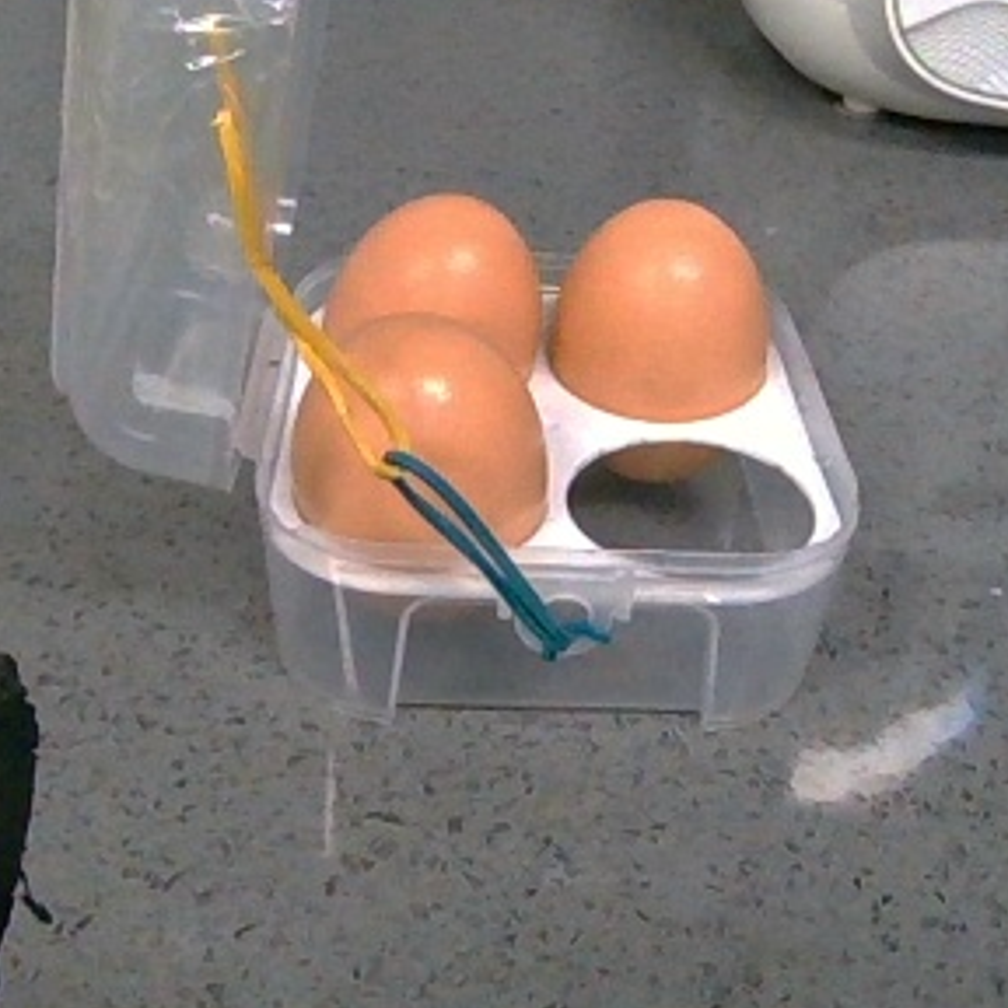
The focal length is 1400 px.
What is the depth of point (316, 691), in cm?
24.1
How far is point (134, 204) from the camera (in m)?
0.188
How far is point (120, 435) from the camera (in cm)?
21.2
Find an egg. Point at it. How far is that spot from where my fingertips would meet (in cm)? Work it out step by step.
Where the fingertips would meet: pixel (599, 711), depth ≈ 10.2 cm
Egg: pixel (453, 257), depth ≈ 25.7 cm
Ahead = object depth − fingertip depth = 25.7 − 10.2 = 15.5 cm
Right of the fingertips ≈ -1.3 cm
Down from the fingertips ≈ -5.1 cm
Straight-line distance = √(ahead² + right² + down²) = √(15.5² + (-1.3)² + (-5.1)²) = 16.4 cm
